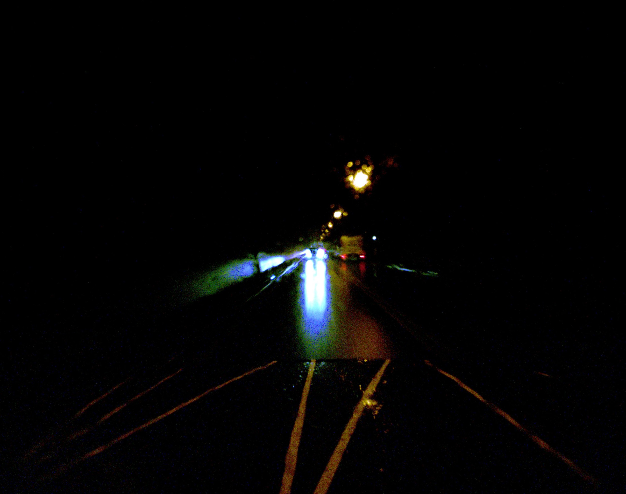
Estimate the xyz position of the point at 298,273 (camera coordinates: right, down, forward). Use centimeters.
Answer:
(-108, 159, 1467)

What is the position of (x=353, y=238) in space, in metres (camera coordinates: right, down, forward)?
(3.44, -0.99, 19.27)

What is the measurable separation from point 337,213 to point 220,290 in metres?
16.2

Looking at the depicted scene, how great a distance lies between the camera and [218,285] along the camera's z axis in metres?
7.40

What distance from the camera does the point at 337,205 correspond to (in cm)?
1786

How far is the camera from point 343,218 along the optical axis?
2618 centimetres

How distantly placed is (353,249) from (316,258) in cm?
952

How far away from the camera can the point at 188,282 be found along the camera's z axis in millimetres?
5744

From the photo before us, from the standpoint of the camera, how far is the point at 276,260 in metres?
18.5

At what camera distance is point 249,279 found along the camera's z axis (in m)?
10.5

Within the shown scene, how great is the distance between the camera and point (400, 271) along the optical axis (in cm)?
1420

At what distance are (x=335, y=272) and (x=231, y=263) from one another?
7545 mm

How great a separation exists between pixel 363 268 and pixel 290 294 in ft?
40.7

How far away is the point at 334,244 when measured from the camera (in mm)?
19341

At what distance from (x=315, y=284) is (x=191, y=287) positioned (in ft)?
18.2

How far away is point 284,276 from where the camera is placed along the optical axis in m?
13.5

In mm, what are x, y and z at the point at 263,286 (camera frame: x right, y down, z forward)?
(-2083, 1533, 9104)
